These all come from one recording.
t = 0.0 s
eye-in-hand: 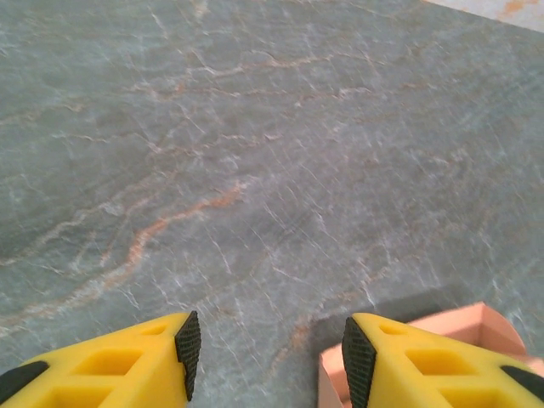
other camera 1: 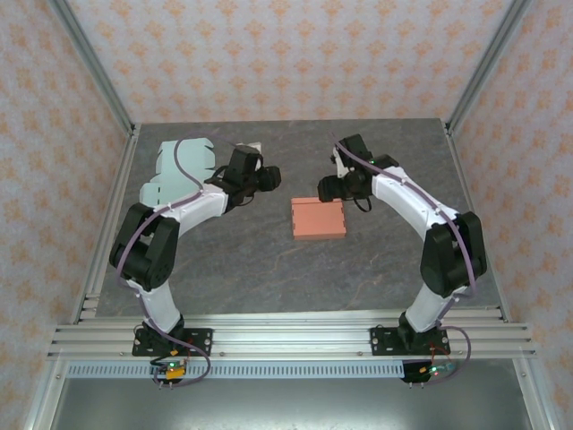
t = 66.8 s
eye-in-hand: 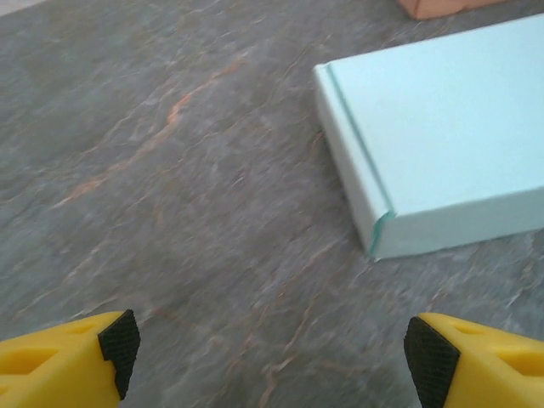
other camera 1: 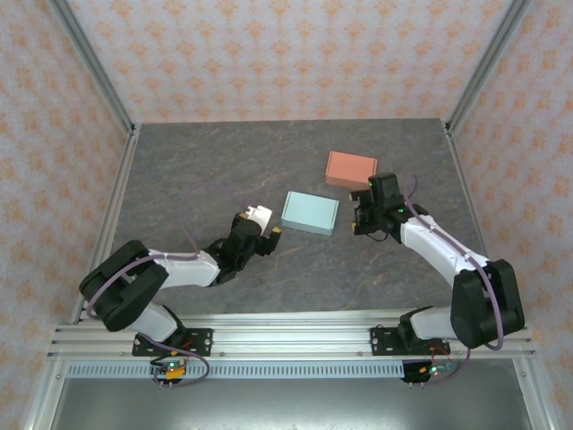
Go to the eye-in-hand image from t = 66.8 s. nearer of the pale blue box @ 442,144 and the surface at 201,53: The pale blue box @ 442,144.
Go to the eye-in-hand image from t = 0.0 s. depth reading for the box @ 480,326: 25.2 centimetres.
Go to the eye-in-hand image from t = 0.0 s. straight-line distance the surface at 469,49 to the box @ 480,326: 34.2 centimetres.
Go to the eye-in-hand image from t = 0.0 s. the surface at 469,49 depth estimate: 41.4 centimetres.
